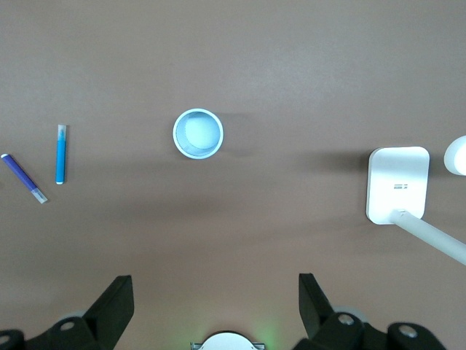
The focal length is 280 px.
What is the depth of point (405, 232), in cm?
63.3
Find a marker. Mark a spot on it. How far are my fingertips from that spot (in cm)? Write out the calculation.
Where the fingertips would meet: at (216, 278), depth ≈ 16.4 cm
Marker: at (13, 165), depth ≈ 61.5 cm
Forward = object depth − fingertip depth = 61.5 − 16.4 = 45.1 cm
Right of the fingertips ≈ -47.7 cm
Down from the fingertips ≈ -8.2 cm
Total distance = √(forward² + right² + down²) = √(45.1² + (-47.7)² + (-8.2)²) = 66.2 cm
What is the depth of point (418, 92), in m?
0.57
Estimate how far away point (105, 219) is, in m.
0.65
